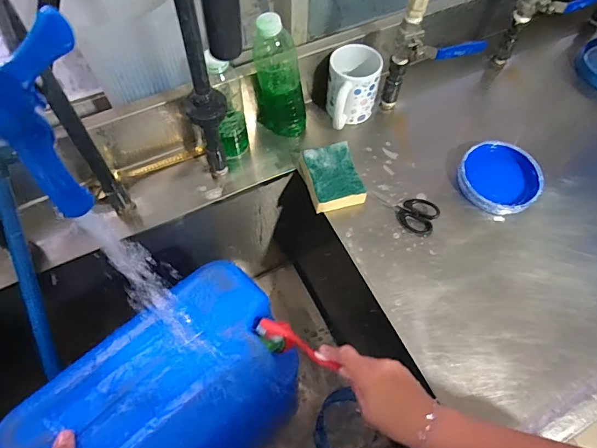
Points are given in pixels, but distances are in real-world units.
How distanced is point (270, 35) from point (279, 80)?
0.065 metres

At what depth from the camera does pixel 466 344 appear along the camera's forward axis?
0.552 meters

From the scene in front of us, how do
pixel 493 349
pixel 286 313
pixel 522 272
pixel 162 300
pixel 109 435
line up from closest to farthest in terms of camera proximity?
pixel 109 435
pixel 162 300
pixel 493 349
pixel 522 272
pixel 286 313

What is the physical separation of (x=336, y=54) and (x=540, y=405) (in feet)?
1.849

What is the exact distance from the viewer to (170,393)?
1.450ft

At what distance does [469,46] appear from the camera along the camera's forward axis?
1.974 ft

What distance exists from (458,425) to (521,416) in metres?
0.136

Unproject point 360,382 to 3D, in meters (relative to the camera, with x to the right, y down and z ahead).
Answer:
(0.068, 0.172, 0.462)

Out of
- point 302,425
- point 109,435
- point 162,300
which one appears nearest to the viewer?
point 109,435

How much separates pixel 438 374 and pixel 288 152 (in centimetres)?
38.9

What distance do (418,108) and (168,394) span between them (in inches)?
29.82

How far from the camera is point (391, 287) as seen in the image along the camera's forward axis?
0.581 meters

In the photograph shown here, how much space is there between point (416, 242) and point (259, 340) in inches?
10.61

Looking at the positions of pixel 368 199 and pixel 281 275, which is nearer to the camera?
pixel 368 199

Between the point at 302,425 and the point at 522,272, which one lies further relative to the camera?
the point at 302,425

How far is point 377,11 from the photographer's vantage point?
78.1 cm

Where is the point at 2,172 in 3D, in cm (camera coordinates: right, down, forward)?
(-36.0, -6.3, 51.7)

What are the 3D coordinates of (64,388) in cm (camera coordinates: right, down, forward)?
(-24.7, 17.3, 44.8)

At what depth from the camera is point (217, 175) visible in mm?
674

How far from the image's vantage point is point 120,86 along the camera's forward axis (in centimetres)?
58.3

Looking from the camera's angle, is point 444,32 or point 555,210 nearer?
point 555,210

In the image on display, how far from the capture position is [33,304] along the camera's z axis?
56.4 centimetres

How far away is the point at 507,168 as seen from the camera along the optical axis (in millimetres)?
659
